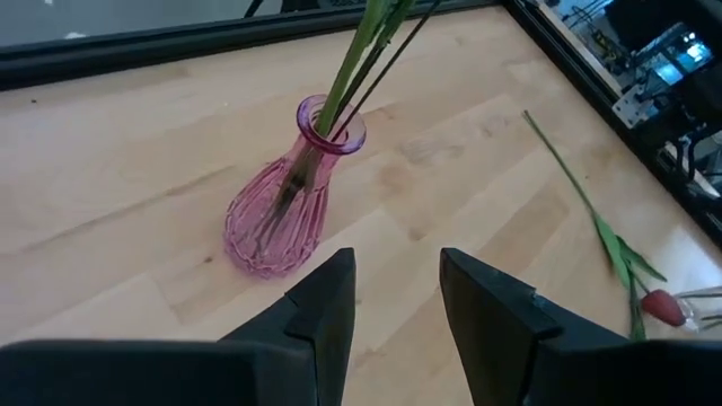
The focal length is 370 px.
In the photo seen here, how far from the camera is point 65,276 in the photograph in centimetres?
22.2

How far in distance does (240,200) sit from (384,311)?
5.79 inches

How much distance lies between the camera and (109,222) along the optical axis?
0.805 ft

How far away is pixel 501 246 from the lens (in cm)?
39.7

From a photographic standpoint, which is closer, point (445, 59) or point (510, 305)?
point (510, 305)

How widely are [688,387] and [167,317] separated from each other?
262 millimetres

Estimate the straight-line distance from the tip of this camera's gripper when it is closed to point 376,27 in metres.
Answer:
0.093

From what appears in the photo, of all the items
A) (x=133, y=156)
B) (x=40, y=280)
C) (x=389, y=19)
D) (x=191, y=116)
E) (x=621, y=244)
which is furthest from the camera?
(x=621, y=244)

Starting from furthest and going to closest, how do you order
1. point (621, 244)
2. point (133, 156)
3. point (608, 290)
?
point (621, 244), point (608, 290), point (133, 156)

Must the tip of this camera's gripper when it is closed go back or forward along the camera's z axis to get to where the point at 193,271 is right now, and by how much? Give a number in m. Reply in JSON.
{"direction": "forward", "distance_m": 0.145}

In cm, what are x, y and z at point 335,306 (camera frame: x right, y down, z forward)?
(-0.6, 2.0, 7.3)

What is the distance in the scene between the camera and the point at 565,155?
54.3 centimetres

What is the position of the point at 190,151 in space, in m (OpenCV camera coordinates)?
(-0.139, -0.044, 0.292)

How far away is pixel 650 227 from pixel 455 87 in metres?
0.376

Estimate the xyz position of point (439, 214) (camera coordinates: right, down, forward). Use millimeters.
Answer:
(78, 8, 378)

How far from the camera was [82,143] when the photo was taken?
0.852 ft

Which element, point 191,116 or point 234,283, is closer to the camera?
point 234,283

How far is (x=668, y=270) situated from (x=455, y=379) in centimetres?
42.9

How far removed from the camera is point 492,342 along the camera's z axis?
72 millimetres

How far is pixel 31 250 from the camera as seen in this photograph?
22.1 cm

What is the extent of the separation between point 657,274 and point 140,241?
2.042 ft

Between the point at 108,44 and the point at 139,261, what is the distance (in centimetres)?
18.0

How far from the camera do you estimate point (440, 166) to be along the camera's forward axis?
0.412m

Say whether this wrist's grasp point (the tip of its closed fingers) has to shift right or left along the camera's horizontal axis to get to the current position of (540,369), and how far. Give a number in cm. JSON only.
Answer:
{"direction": "right", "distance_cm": 1.7}

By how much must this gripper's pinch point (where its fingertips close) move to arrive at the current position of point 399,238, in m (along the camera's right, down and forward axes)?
(0.024, 0.011, 0.234)

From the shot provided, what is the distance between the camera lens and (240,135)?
1.046ft
